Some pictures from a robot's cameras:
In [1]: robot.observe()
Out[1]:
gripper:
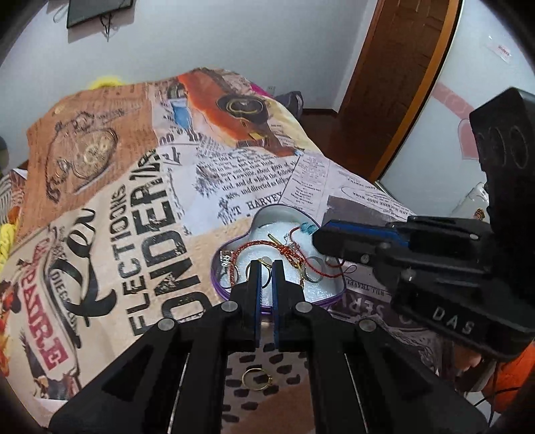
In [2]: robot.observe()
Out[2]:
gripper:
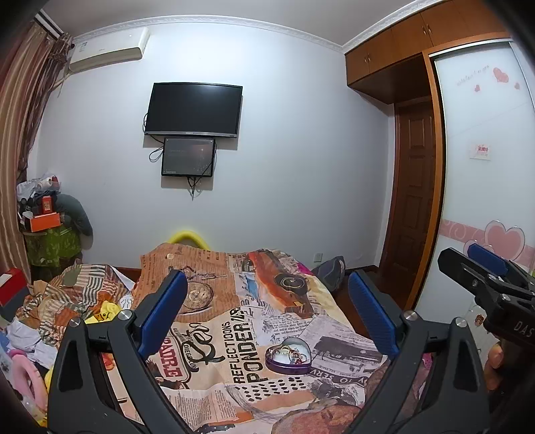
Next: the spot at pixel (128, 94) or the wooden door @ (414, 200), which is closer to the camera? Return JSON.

{"value": "spot at pixel (128, 94)"}

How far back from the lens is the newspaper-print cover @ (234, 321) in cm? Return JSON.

{"value_cm": 48.9}

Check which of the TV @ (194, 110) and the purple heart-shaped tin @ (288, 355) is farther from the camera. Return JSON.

{"value": "TV"}

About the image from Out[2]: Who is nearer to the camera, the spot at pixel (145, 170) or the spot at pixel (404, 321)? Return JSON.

{"value": "spot at pixel (404, 321)"}

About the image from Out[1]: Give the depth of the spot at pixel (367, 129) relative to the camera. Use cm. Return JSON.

{"value_cm": 164.4}

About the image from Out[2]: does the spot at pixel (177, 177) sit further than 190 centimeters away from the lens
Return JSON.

{"value": false}

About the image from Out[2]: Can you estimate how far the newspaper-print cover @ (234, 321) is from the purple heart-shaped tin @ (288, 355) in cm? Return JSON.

{"value_cm": 18.5}

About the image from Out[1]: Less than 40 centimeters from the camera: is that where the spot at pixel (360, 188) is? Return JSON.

{"value": true}

